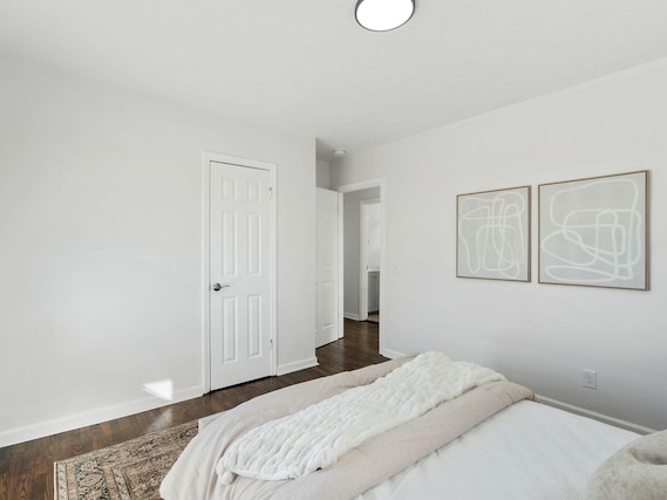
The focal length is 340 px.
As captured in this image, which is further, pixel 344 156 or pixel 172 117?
pixel 344 156

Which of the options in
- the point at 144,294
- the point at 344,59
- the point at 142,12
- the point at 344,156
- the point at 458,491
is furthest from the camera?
the point at 344,156

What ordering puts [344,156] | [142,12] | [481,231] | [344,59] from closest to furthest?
[142,12]
[344,59]
[481,231]
[344,156]

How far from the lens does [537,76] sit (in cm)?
243

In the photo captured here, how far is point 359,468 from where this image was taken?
1059mm

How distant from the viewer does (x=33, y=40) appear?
6.38 feet

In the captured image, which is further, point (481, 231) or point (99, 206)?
point (481, 231)

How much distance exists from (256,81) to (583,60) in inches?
86.3

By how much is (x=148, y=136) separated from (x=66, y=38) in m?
0.79

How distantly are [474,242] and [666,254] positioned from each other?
1.25 metres

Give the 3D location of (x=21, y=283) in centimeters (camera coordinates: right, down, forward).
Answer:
(-205, 22, 214)

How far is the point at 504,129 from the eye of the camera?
296 centimetres

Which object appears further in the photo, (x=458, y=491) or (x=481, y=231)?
(x=481, y=231)

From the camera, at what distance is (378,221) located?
252 inches

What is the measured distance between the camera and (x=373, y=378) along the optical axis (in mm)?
1806

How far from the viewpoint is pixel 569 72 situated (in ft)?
7.77

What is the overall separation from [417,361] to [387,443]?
771mm

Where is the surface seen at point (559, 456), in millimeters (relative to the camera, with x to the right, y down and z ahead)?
(801, 732, 1219)

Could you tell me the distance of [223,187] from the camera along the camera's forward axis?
3033mm

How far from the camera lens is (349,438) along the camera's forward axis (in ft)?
3.85

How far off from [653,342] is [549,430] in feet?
4.89

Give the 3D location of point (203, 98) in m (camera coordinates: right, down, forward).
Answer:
(-1.07, -1.24, 2.70)

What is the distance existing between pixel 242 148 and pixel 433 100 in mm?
1751
